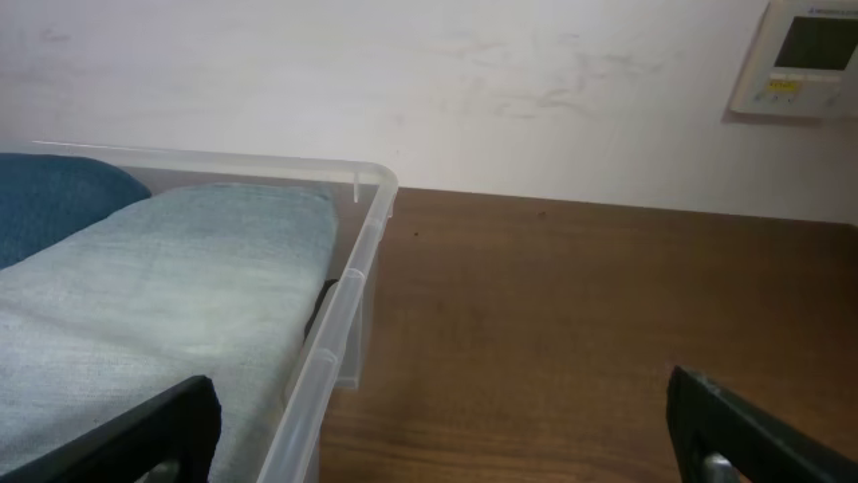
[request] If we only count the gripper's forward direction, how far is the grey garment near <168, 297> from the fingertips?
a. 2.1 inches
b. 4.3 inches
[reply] b
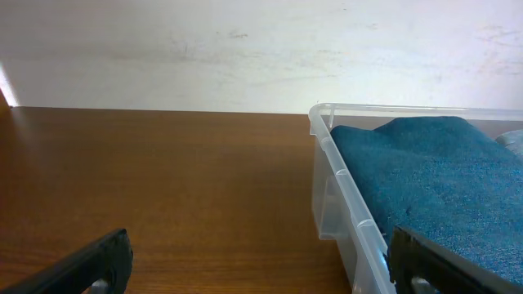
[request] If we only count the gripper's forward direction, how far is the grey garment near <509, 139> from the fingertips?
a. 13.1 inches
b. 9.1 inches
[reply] b
